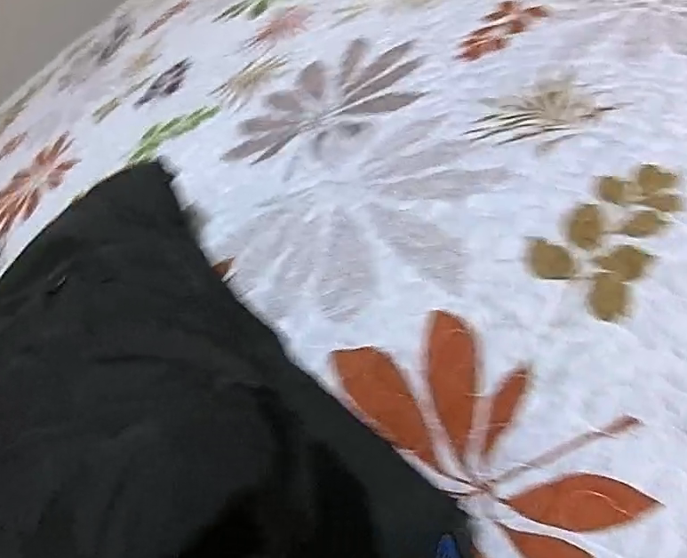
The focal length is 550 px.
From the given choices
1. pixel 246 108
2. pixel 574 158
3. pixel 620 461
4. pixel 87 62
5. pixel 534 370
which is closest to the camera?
pixel 620 461

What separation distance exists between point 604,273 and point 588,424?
0.063 m

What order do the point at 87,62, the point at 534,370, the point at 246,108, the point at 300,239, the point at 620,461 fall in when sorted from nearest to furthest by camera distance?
the point at 620,461 < the point at 534,370 < the point at 300,239 < the point at 246,108 < the point at 87,62

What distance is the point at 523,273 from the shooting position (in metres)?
0.208

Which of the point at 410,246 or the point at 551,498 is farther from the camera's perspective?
the point at 410,246

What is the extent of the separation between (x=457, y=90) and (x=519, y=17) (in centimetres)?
11.2

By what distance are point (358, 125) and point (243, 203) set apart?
0.288ft

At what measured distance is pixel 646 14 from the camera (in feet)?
1.015

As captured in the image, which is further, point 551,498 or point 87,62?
point 87,62

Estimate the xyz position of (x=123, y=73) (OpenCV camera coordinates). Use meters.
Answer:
(-0.290, -0.292, 0.661)

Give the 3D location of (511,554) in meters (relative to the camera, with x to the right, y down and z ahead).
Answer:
(0.052, 0.082, 0.144)

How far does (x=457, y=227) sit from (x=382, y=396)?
0.085 metres

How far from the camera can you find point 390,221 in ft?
0.858

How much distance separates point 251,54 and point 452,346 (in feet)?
1.403

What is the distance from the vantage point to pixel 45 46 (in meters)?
1.337

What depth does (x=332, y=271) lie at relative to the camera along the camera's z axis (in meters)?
0.261

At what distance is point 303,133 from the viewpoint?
370 mm

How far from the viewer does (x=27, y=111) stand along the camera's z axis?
2.614 ft

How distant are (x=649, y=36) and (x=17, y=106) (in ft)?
3.278

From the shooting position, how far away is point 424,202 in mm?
260

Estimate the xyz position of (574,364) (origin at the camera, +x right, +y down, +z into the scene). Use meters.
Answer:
(0.079, 0.027, 0.173)

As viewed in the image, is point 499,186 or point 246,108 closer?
point 499,186

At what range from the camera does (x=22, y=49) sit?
1.298 m
